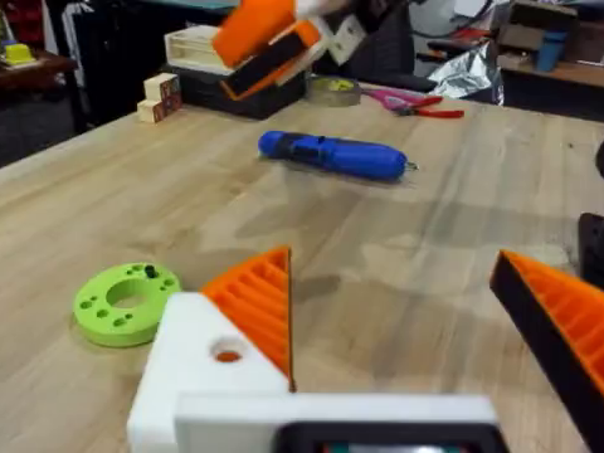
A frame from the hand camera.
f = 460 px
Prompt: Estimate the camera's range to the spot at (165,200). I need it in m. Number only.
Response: 0.554

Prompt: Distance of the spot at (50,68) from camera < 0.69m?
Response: no

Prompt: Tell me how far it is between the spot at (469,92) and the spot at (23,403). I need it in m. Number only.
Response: 1.553

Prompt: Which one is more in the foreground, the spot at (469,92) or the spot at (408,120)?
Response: spot at (408,120)

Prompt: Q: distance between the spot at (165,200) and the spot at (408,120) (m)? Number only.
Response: 0.469

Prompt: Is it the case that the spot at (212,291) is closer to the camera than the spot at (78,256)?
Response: yes

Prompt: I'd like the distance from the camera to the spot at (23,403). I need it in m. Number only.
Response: 0.313

